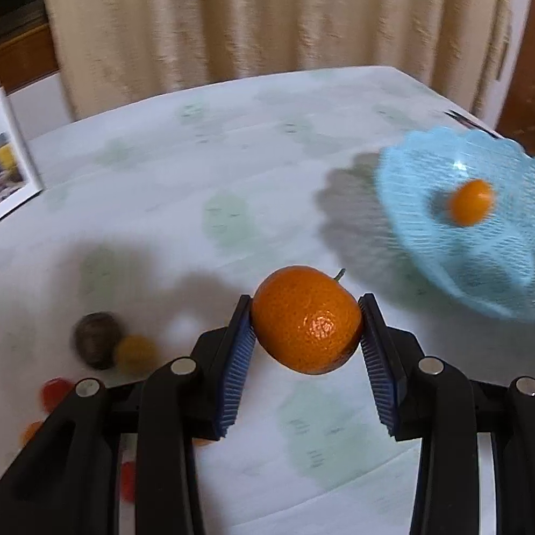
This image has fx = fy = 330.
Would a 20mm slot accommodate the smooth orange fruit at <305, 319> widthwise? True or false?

false

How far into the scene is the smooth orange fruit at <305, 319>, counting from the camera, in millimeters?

98mm

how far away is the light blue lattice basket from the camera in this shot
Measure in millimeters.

245mm

